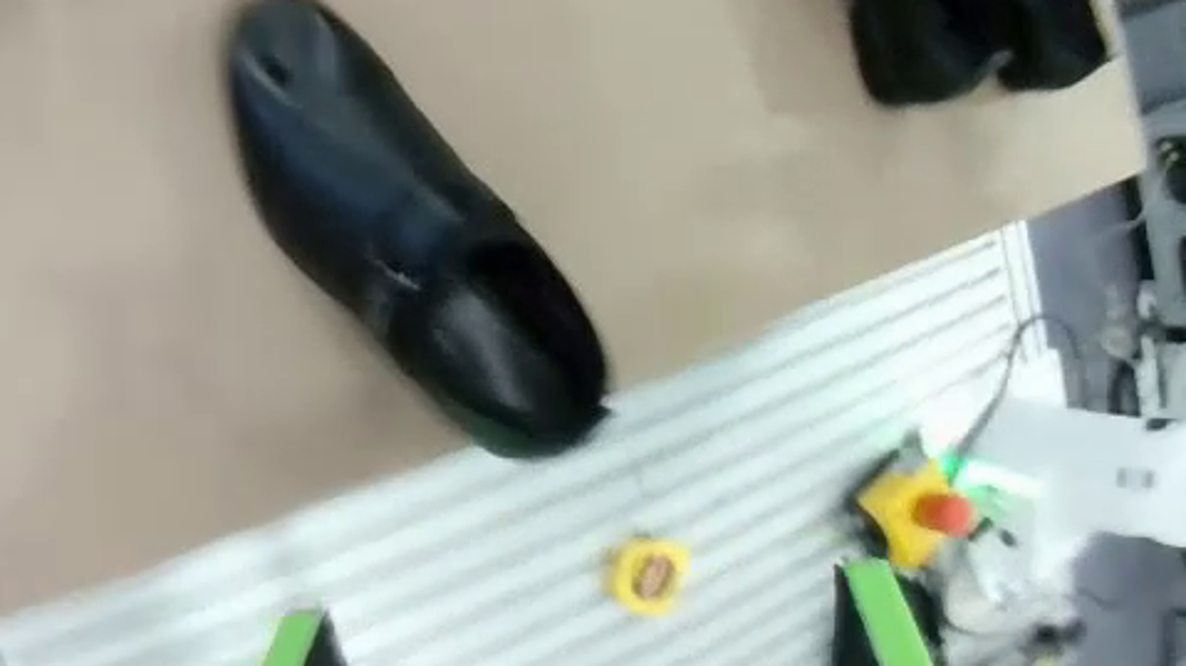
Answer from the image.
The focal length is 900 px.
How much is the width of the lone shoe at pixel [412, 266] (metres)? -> around 0.085 m
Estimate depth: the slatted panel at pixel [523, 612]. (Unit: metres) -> around 0.652 m
